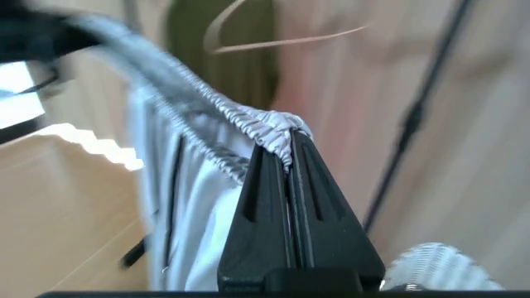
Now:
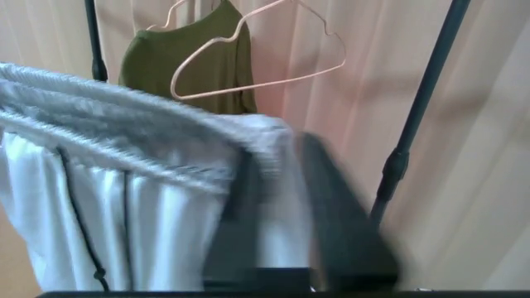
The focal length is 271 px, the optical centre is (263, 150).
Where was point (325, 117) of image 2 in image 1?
[345, 78]
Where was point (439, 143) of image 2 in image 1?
[457, 104]
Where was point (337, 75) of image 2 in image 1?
[360, 35]
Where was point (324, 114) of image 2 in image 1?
[345, 74]
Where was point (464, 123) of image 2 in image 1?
[485, 83]
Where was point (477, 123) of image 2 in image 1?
[498, 83]
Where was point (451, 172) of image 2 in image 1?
[467, 133]
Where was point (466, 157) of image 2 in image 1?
[484, 118]
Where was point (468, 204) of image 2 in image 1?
[481, 164]
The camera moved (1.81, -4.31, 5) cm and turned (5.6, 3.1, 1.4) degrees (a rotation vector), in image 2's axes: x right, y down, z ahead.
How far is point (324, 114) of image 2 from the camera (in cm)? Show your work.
Match in image 1: (345, 74)
Lens distortion: small
Corrected for the turn = (345, 74) rotated by (-5.6, -3.1, -1.4) degrees = (326, 101)
Shift in y = 101 - 114 = -13 px
Pixels from centre = 101 - 150 = -49 px
Depth = (focal length * move down - pixels from centre * move ahead) / shift = (271 * (-4.31) - (-49) * 5) / (-13) = (-1168.01 - (-245)) / (-13) = -923.01 / (-13) = 71.0 cm
